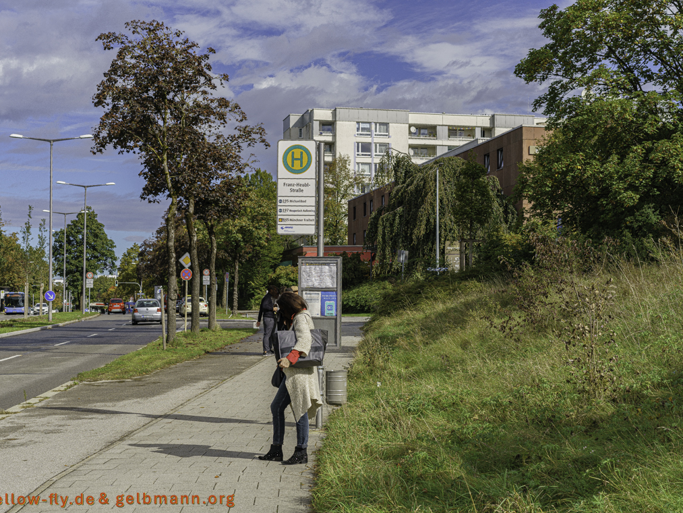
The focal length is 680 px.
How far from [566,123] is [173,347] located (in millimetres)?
14403

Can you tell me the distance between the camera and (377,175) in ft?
169

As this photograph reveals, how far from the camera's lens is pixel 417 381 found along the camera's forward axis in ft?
32.5

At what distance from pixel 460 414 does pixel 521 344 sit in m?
3.66

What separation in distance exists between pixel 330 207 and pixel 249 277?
17.2 meters

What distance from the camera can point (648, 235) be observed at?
17.9 metres

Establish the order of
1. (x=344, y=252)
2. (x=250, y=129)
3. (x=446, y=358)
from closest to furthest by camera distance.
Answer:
(x=446, y=358), (x=250, y=129), (x=344, y=252)

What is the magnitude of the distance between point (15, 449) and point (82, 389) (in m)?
5.22

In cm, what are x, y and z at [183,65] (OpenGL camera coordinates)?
(-458, 550, -1955)

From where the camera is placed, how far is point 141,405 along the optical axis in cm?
1068

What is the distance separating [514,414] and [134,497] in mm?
3714

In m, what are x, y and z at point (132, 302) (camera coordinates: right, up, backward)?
(-21.46, -4.74, -69.49)

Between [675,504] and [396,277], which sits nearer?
[675,504]

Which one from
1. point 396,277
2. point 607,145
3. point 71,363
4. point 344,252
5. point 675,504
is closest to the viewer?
point 675,504

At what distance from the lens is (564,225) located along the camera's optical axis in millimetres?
23864

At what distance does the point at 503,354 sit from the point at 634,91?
14017mm

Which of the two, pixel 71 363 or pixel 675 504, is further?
pixel 71 363

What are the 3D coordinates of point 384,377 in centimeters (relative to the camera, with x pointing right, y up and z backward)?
(69, -195, -1090)

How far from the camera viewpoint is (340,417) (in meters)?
8.15

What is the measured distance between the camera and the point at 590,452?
508 cm

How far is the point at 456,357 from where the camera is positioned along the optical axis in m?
11.3

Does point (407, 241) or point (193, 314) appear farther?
point (407, 241)

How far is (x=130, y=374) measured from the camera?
14.6 m
